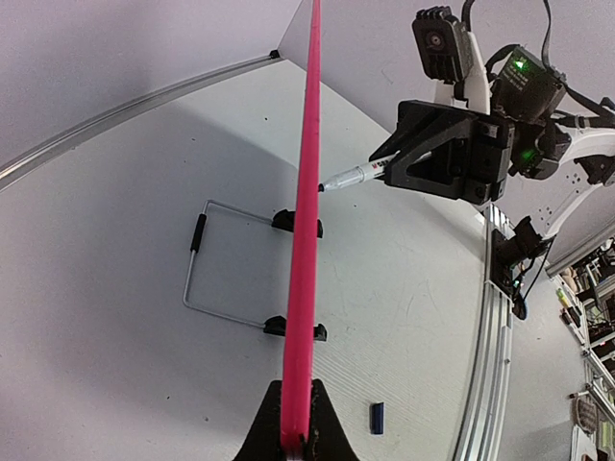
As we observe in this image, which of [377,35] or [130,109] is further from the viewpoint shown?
[377,35]

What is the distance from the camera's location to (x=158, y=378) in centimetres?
28.5

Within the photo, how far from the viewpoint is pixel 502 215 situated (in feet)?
2.652

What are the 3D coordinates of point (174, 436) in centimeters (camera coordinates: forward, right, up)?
(25.7, -12.1, -20.5)

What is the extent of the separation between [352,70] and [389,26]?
159 mm

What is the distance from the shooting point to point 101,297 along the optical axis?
0.998 ft

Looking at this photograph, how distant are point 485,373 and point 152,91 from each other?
789 millimetres

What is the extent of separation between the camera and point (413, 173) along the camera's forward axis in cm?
21.7

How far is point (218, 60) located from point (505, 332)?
2.758 feet

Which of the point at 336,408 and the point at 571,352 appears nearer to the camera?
the point at 336,408

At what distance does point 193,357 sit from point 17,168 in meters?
0.355

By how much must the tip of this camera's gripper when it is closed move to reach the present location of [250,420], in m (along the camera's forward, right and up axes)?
(0.204, -0.051, -0.152)

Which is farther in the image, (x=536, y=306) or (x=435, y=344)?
(x=536, y=306)

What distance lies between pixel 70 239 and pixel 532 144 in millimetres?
523

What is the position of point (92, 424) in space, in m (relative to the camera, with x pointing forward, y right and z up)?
(0.228, -0.196, -0.189)

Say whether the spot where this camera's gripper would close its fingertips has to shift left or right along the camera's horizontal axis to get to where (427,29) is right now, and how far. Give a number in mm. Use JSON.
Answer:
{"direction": "right", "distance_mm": 89}

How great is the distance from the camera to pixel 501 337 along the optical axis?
0.525 m

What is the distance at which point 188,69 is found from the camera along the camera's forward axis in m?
0.596

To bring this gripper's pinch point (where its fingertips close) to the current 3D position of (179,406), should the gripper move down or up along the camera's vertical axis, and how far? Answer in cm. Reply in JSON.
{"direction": "down", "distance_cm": 12.9}

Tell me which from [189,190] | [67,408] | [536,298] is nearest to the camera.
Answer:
[67,408]

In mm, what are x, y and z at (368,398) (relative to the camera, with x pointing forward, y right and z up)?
(365, 87, -217)

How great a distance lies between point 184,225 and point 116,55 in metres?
0.296

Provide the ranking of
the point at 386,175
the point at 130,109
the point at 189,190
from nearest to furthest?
the point at 386,175 → the point at 189,190 → the point at 130,109

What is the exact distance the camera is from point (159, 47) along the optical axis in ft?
1.566

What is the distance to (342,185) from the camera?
184mm

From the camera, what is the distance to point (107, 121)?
451 millimetres

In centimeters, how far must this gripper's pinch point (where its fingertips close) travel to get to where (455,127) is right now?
19.6
